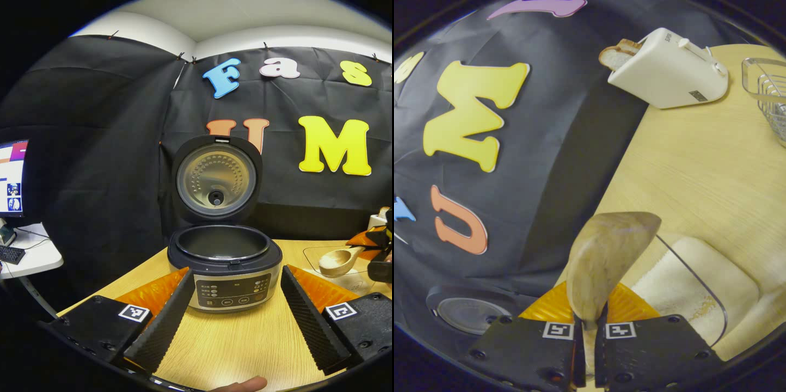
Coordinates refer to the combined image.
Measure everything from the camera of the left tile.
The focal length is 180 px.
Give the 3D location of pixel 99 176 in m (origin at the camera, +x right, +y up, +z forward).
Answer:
(-0.494, 0.103, 0.767)

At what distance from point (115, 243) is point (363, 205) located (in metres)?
1.193

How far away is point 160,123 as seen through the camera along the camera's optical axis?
0.932 metres

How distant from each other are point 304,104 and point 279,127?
0.606 feet

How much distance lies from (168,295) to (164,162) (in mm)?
893

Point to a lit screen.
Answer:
[0, 178]

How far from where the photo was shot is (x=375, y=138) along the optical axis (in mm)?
381

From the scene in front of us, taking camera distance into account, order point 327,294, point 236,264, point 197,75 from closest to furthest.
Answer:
point 327,294 < point 236,264 < point 197,75

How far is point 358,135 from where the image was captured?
16.94 inches

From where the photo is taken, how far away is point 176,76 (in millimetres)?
942

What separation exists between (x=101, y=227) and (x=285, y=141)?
39.05 inches

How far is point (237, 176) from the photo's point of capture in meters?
0.409

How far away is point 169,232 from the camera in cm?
94.7

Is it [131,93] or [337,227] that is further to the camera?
[131,93]

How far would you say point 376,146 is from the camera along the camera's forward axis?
1.252ft

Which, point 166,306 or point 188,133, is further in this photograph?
point 188,133

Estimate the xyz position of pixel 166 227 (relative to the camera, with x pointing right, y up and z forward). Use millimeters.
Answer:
(-169, -196, 950)

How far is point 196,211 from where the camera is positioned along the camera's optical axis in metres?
0.432
